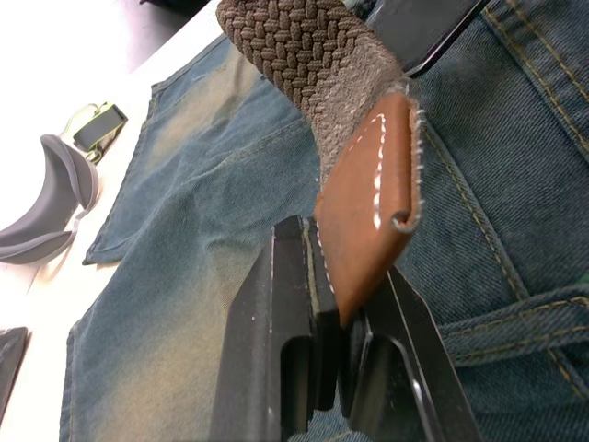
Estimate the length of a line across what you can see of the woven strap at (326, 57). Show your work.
True span: about 3.5 cm
Edge pixels: (279, 88), (370, 30)
Apparent span = sqrt((370 - 279)^2 + (88 - 30)^2) = 108 px
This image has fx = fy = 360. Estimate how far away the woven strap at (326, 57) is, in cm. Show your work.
Distance from the camera = focal length * true span / apparent span = 360 * 3.5 / 108 = 11.7 cm
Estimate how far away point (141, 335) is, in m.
0.248
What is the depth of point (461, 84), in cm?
15.6
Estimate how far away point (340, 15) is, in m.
0.119
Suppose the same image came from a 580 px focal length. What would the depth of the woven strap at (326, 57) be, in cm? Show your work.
Distance from the camera = focal length * true span / apparent span = 580 * 3.5 / 108 = 18.8 cm
